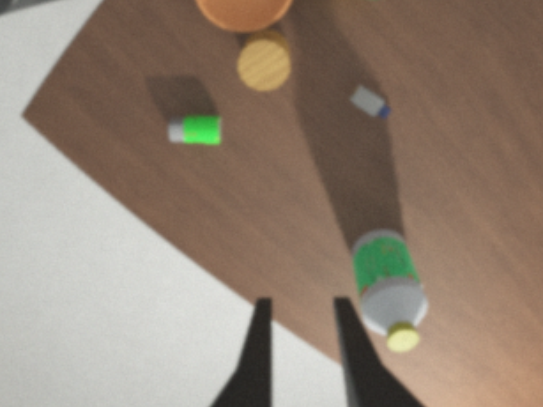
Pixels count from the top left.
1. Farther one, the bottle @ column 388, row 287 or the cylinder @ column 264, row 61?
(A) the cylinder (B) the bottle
B
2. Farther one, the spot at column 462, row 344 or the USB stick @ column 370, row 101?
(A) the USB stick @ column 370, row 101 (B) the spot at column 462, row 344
B
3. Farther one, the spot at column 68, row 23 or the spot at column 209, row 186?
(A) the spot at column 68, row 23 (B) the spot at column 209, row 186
A
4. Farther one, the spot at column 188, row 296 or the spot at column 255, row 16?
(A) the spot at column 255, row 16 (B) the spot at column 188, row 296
B
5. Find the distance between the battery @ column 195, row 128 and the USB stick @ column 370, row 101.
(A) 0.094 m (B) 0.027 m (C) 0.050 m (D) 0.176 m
D
